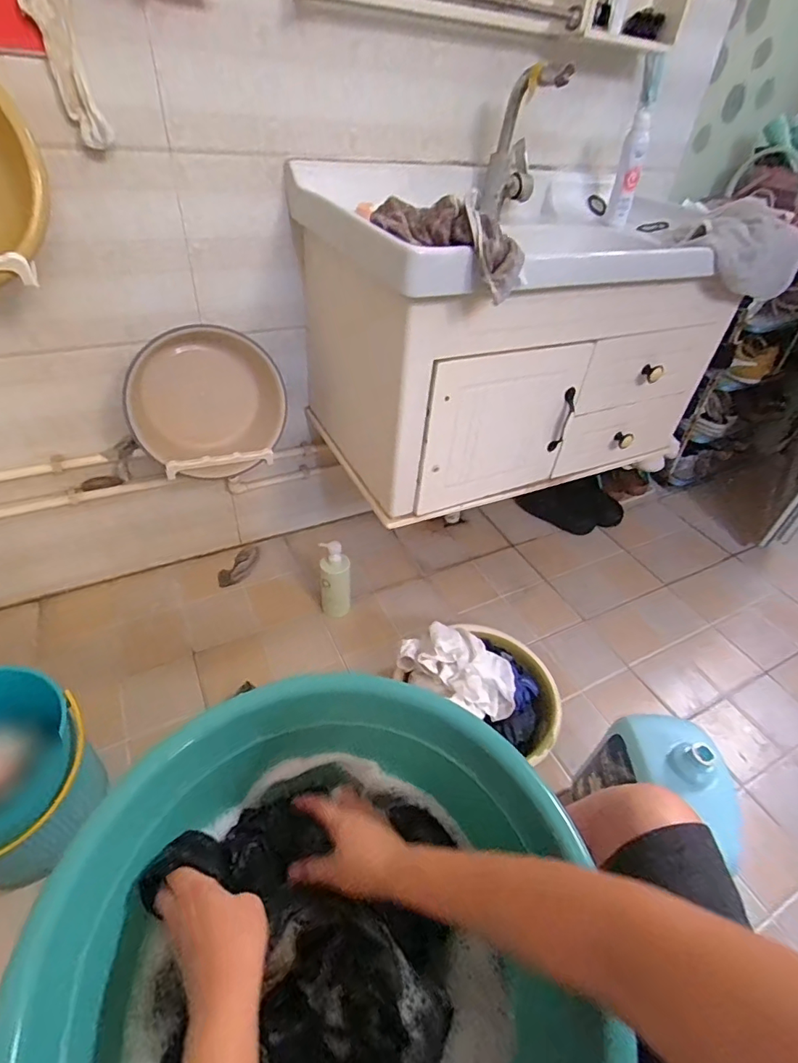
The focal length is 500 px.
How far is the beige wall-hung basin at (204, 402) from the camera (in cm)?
97.2
